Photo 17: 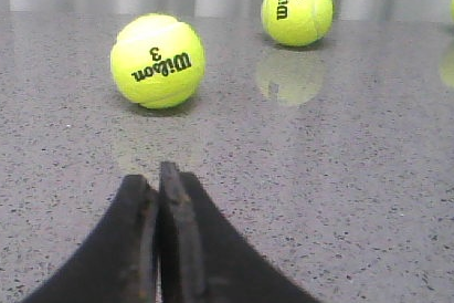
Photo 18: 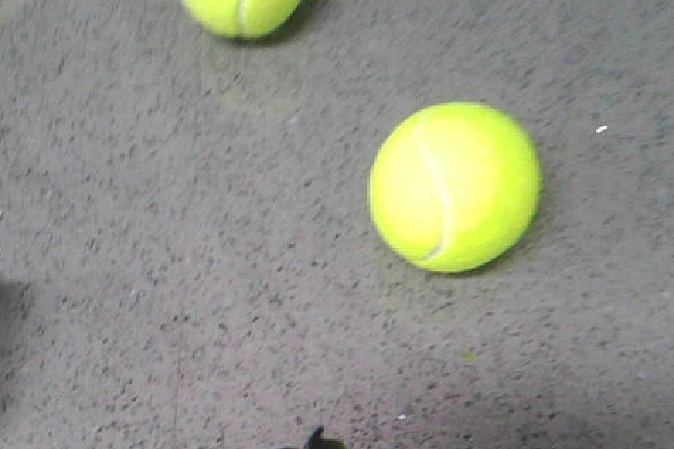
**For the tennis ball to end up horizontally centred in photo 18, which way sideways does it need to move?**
Left.

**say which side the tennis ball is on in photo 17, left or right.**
Left.

